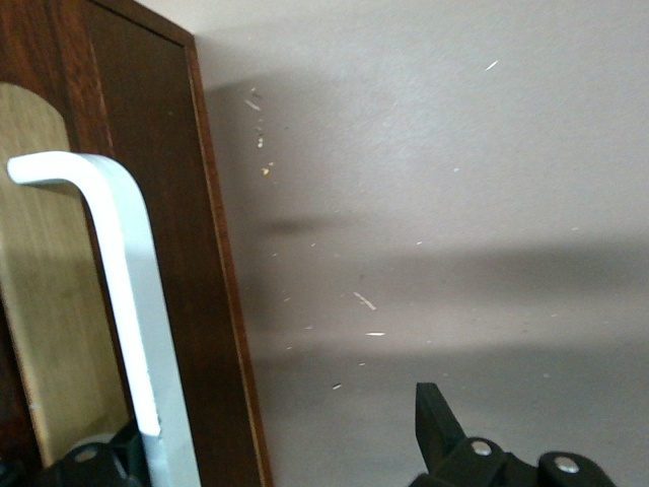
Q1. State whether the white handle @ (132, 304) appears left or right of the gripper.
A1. Left, judging by the image.

